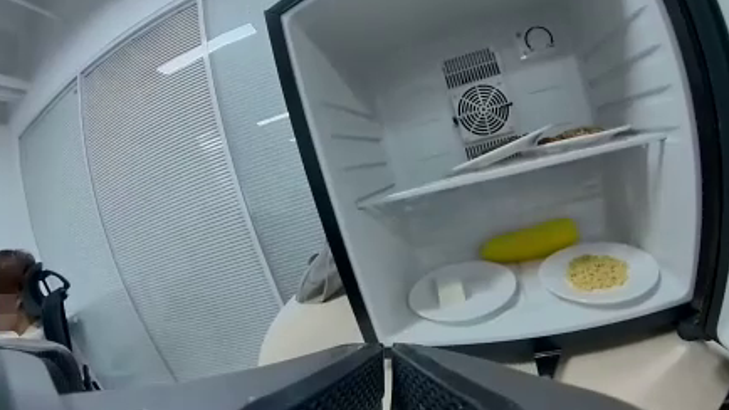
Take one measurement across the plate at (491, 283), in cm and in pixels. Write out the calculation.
Physical size ~ 15.2 cm
Edges: (408, 301), (516, 284)
Size in the image = sqrt((516 - 408)**2 + (301 - 284)**2) = 109 px
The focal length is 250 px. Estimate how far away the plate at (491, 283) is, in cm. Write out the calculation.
Distance from the camera = focal length * physical size / size in the image = 250 * 15.2 / 109 = 34.9 cm
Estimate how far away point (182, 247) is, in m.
1.241
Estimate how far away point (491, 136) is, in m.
0.380
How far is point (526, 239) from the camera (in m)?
0.379
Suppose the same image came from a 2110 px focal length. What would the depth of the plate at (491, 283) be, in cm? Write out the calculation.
Distance from the camera = focal length * physical size / size in the image = 2110 * 15.2 / 109 = 294.2 cm
